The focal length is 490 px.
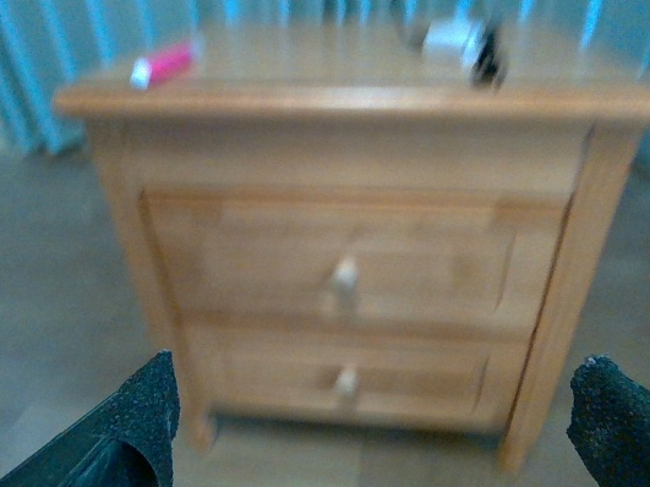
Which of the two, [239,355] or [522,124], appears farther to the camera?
[239,355]

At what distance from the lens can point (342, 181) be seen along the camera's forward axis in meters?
0.416

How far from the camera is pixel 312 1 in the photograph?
51.16 inches

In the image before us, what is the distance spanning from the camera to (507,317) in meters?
0.471

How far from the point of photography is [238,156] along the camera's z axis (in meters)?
0.415

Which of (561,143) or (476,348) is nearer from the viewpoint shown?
(561,143)

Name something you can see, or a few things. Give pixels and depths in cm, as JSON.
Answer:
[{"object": "shallower drawer", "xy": [424, 376], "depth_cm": 52.8}]

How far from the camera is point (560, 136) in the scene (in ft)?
1.227

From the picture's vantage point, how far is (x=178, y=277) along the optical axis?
0.489m

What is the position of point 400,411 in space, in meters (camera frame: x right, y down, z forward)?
(0.089, 0.199, 0.567)

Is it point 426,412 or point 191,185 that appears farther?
point 426,412

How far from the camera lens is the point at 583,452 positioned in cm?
9.6

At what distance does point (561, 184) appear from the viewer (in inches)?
15.55

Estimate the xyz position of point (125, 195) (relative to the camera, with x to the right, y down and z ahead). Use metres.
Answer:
(-0.183, -0.044, 0.447)

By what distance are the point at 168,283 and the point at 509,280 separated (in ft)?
1.097

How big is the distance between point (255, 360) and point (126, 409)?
48.0cm

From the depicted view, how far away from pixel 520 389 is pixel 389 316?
0.176 metres

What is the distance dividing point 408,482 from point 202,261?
396mm
